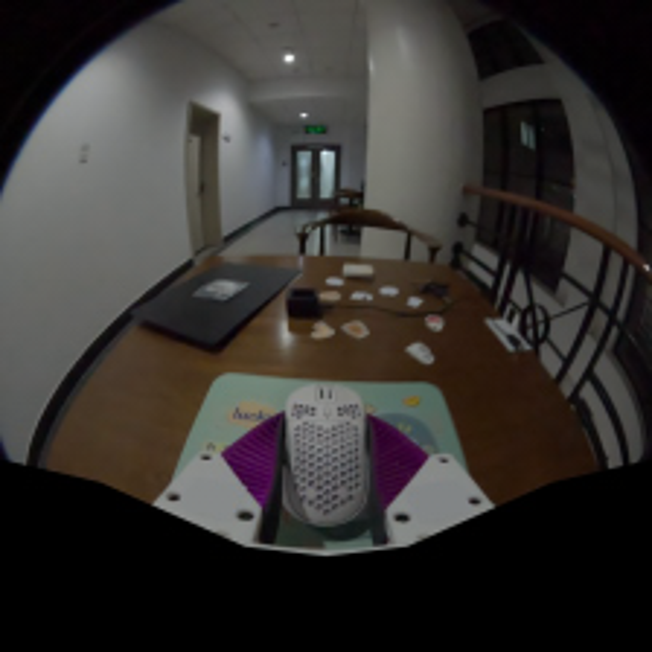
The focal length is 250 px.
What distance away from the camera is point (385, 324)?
396mm

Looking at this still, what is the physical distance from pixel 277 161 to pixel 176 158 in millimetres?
4681

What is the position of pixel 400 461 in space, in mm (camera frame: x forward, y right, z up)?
(97, 32, -60)

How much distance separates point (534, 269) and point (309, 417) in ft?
14.398

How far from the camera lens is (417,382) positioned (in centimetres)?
28.6

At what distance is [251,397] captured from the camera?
0.258 meters

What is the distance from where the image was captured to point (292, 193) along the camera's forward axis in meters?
6.216

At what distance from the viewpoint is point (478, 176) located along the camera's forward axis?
4.023 ft

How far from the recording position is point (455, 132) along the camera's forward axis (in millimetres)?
1010

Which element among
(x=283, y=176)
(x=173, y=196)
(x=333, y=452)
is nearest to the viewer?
(x=333, y=452)

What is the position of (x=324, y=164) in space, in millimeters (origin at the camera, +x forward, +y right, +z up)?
(5749, -50, 4225)

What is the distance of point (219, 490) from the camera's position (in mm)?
72

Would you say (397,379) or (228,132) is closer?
(397,379)

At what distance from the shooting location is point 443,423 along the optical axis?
0.758 ft

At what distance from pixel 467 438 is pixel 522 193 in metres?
5.299

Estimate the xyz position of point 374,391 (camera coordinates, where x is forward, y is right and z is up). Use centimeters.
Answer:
(27.3, 5.3, -7.3)

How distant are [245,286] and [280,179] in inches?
267.75

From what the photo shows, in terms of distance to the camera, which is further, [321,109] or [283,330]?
[321,109]

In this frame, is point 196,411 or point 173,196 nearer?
point 196,411

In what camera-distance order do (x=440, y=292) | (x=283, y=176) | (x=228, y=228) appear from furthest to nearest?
(x=283, y=176), (x=228, y=228), (x=440, y=292)

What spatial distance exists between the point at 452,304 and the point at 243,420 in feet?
1.434

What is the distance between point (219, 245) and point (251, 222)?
159.7 centimetres

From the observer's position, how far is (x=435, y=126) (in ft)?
3.325
